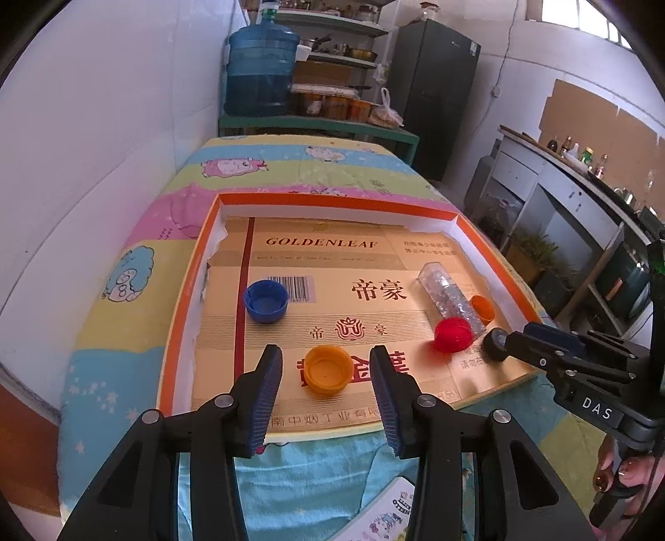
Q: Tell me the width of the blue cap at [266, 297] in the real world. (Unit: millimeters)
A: 31
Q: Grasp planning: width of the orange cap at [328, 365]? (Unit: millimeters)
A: 30
